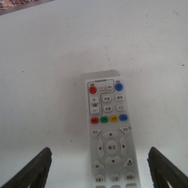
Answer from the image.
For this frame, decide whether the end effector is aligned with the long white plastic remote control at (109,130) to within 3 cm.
yes
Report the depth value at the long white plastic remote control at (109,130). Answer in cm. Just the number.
11.7
